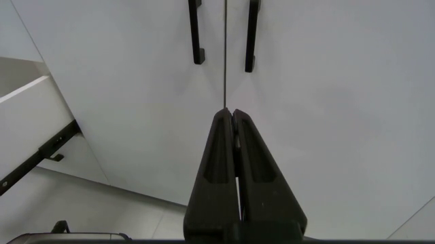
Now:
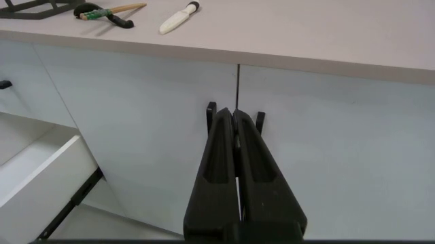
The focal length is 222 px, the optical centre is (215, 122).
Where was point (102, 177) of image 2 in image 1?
[79, 133]
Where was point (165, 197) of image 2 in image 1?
[150, 151]
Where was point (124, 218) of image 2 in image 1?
[110, 190]
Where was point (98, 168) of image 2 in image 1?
[73, 120]
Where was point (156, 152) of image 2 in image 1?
[134, 84]
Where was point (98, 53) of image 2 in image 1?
out of view
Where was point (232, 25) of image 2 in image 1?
out of view
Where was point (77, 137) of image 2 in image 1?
[46, 77]
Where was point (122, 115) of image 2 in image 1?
[90, 31]
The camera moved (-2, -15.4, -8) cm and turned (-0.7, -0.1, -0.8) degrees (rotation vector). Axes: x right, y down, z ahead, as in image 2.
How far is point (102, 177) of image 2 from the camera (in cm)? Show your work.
Match in image 1: (79, 133)
Lens distortion: small
Without the rotation = (79, 133) rotated by (0.7, 0.1, 0.8) degrees = (79, 128)
Shift in y = 128 − 177 = -49 px
Pixels from centre = 128 − 122 = 6 px
Depth = (focal length × move down − pixels from centre × move ahead) ÷ shift = (222 × (-15.4) − 6 × (-8)) ÷ (-49) = (-3418.8 − (-48)) ÷ (-49) = -3370.8 ÷ (-49) = 68.8 cm
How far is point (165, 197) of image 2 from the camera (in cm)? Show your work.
Match in image 1: (150, 151)
Lens distortion: small
Without the rotation = (150, 151) rotated by (0.7, 0.1, 0.8) degrees = (150, 147)
Shift in y = 147 − 197 = -50 px
Pixels from centre = 147 − 122 = 25 px
Depth = (focal length × move down − pixels from centre × move ahead) ÷ shift = (222 × (-15.4) − 25 × (-8)) ÷ (-50) = (-3418.8 − (-200)) ÷ (-50) = -3218.8 ÷ (-50) = 64.4 cm
